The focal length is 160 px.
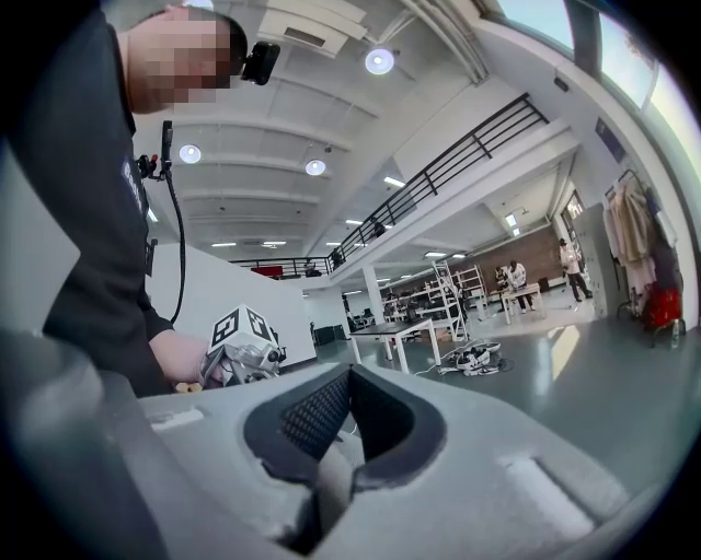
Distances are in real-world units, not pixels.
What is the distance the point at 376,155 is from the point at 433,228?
2849 mm

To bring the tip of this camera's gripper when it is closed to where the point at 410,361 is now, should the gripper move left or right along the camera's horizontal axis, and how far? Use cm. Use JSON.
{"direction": "right", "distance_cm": 100.6}

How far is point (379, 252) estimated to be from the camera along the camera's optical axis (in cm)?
429.1

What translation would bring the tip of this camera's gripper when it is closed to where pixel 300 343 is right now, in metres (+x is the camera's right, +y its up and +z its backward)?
(-1.368, -1.619, -4.035)

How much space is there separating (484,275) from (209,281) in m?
9.556

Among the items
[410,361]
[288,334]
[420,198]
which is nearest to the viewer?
[410,361]

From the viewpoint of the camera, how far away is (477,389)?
1231 mm

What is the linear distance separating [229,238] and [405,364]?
350.38 inches

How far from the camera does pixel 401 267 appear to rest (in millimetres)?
6115

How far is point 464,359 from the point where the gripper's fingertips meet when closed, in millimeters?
2364

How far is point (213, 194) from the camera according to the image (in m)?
4.500

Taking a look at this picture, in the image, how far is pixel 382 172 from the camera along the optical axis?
526.9cm

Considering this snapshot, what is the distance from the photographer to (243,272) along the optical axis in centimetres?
375.9

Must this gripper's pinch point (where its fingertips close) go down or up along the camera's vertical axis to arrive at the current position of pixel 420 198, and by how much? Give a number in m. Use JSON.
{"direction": "up", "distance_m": 1.893}

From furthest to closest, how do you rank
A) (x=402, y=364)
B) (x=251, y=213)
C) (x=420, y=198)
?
(x=251, y=213) → (x=420, y=198) → (x=402, y=364)

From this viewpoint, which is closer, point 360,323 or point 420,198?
point 420,198

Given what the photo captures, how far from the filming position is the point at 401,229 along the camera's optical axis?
3551 mm

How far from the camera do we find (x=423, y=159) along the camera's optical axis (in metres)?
3.145

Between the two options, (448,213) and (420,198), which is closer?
(448,213)

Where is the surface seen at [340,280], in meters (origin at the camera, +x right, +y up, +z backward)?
(-0.464, 0.019, -6.151)

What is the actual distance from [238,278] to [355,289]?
5384 millimetres

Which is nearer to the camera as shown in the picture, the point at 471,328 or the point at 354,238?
the point at 471,328

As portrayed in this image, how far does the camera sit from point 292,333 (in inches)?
161.51

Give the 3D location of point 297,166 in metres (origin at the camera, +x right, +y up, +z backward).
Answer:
(-1.888, 3.924, -4.876)

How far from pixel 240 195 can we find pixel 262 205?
40.43 inches

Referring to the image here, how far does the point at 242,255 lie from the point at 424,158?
29.233ft

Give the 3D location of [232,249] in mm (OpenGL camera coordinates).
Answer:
(-6135, 1601, -7362)
